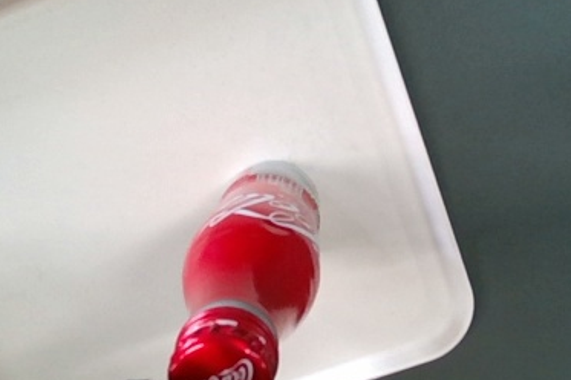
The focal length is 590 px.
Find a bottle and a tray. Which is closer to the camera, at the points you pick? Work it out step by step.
Bottle: at (250, 276), depth ~ 19.7 cm
Tray: at (26, 153), depth ~ 32.1 cm
Depths: 19.7 < 32.1
Answer: bottle
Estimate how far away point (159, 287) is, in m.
0.34
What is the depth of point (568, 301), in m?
0.34
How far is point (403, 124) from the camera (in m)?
0.32
